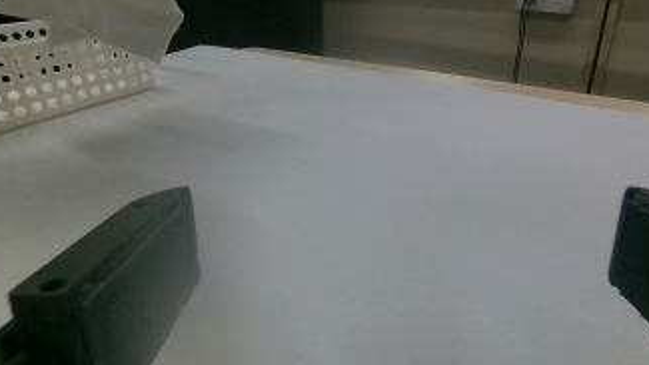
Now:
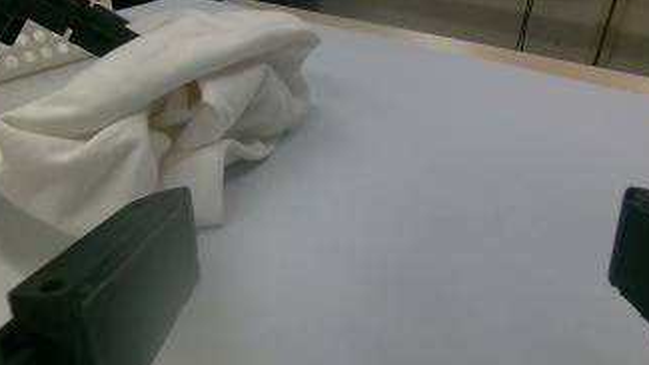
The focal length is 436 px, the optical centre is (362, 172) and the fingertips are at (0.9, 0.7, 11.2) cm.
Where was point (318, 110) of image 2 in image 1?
[326, 130]
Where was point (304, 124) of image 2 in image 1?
[314, 141]
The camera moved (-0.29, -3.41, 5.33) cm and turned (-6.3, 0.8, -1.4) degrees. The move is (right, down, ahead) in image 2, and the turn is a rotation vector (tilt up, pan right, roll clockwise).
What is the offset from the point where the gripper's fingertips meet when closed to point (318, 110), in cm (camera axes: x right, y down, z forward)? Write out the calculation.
Same point in image 1: (326, 130)
Lens distortion: small
Without the rotation = (326, 130) rotated by (6.3, -0.8, 1.4) degrees = (321, 80)
Disparity in y = 80 − 110 = -30 px
Pixels from centre = 80 − 172 = -92 px
Depth = (focal length × move down − pixels from centre × move ahead) / disparity = (436 × (-3.41) − (-92) × 5.33) / (-30) = (-1486.76 − (-490.36)) / (-30) = -996.4 / (-30) = 33.2 cm
Right of the camera = (x − centre x) × depth / focal length = (318 − 362) × 33.2 / 436 = -3.4 cm
Down from the camera = (y − centre y) × depth / focal length = (110 − 172) × 33.2 / 436 = -4.7 cm
Offset = (right, down, depth) − fingertips = (-3.4, -4.7, 33.2) − (0.9, 0.7, 11.2) = (-4.3, -5.4, 22.0) cm
Is that point where the fingertips would close? no
